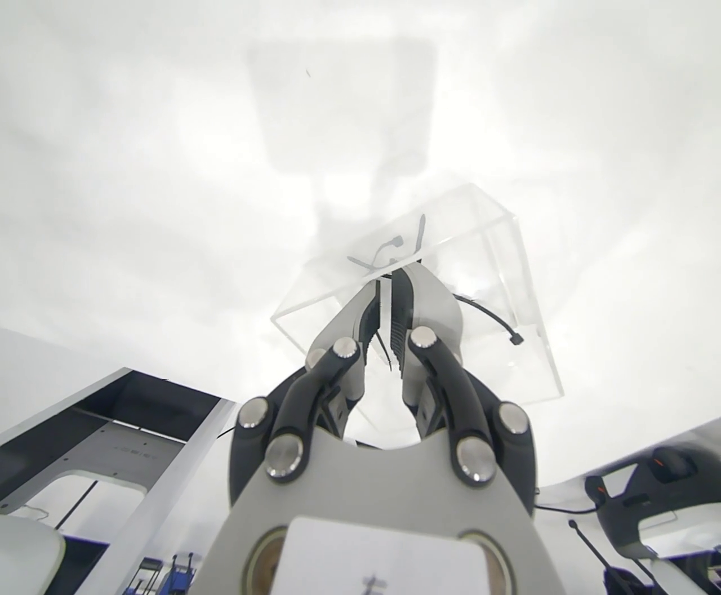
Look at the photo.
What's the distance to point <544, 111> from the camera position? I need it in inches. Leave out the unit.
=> 3.7
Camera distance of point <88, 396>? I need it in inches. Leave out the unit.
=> 16.9
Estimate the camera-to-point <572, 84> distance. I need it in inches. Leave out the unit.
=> 3.5
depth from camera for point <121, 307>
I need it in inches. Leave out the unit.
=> 6.4
